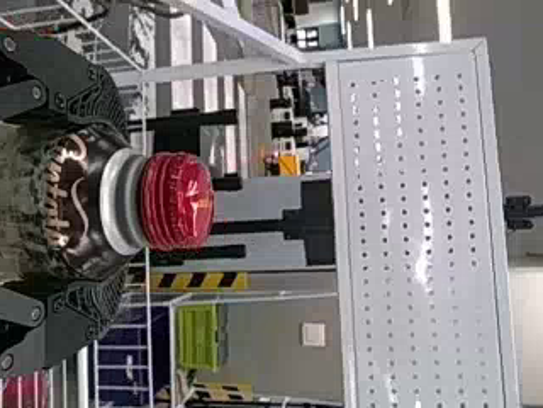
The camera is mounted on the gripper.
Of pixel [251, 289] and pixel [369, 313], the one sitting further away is pixel [251, 289].
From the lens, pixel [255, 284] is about two thousand one hundred twenty-seven millimetres away.
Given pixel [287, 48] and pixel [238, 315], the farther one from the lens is pixel [238, 315].
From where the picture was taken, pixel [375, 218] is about four hundred forty-four millimetres away.
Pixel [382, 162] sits four hundred forty-six millimetres from the camera.
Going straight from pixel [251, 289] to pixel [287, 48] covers one thousand eight hundred twenty millimetres.
